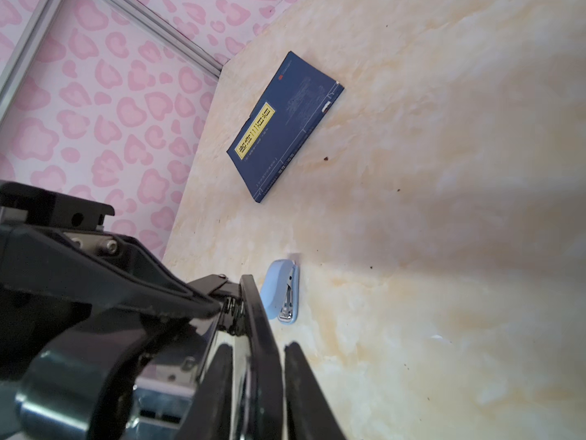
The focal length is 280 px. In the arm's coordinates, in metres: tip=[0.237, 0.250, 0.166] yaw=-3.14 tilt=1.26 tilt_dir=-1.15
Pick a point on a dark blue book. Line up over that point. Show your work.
Dark blue book: pixel (301, 92)
Where the gripper would land: (449, 374)
Gap right in the image ≈ -0.070 m
Gap up in the image ≈ 0.329 m
Image right, in the arm's axes = (cos(yaw), sin(yaw)) = (cos(-3.14), sin(-3.14)) = (-1.000, -0.002)
Image up, in the arm's axes = (-sin(yaw), cos(yaw)) = (0.002, -1.000)
Move = gap right · image right + gap up · image up = -0.070 · (-1.000, -0.002) + 0.329 · (0.002, -1.000) = (0.071, -0.329) m
Goal = tip + move = (0.237, 0.250) + (0.071, -0.329) = (0.308, -0.079) m
Length of the move = √(0.071² + (-0.329)²) = 0.337 m
Lined up to begin with (within 0.02 m)? 0.337 ≥ 0.02, so no
